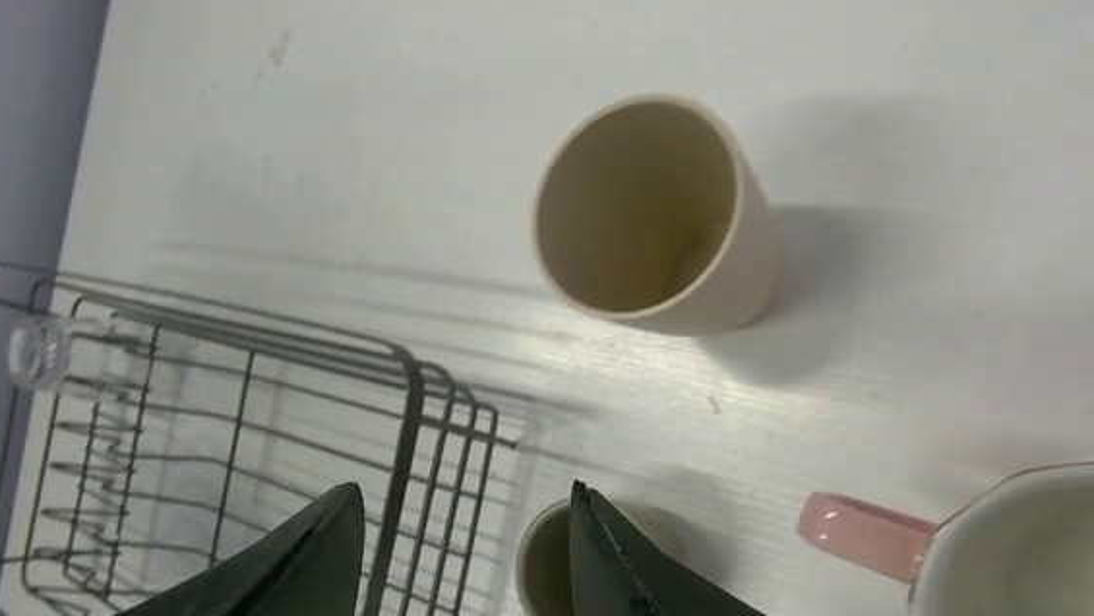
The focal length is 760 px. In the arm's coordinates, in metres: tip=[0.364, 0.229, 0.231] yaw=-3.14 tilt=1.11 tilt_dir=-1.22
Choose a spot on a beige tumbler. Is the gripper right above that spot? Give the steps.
Beige tumbler: at (653, 215)
Where the gripper would land: (767, 507)
Error right in the image ~ -0.032 m
Error up in the image ~ 0.124 m
Image right, in the arm's axes = (cos(yaw), sin(yaw)) = (cos(-3.14), sin(-3.14)) = (-1.000, -0.002)
Image up, in the arm's axes = (-sin(yaw), cos(yaw)) = (0.002, -1.000)
Move = error right * image right + error up * image up = -0.032 * (-1.000, -0.002) + 0.124 * (0.002, -1.000) = (0.032, -0.124) m
New position = tip + move = (0.364, 0.229) + (0.032, -0.124) = (0.396, 0.105) m
Distance to move = sqrt(0.032**2 + (-0.124)**2) = 0.128 m
Lined up (within 0.02 m)? 0.128 >= 0.02, so no
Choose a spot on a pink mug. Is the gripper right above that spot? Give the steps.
Pink mug: at (1005, 564)
Where the gripper would land: (767, 507)
Error right in the image ~ 0.087 m
Error up in the image ~ -0.015 m
Image right, in the arm's axes = (cos(yaw), sin(yaw)) = (cos(-3.14), sin(-3.14)) = (-1.000, -0.002)
Image up, in the arm's axes = (-sin(yaw), cos(yaw)) = (0.002, -1.000)
Move = error right * image right + error up * image up = 0.087 * (-1.000, -0.002) + (-0.015) * (0.002, -1.000) = (-0.087, 0.015) m
New position = tip + move = (0.364, 0.229) + (-0.087, 0.015) = (0.277, 0.244) m
Distance to move = sqrt((-0.087)**2 + 0.015**2) = 0.088 m
Lined up (within 0.02 m)? 0.088 >= 0.02, so no
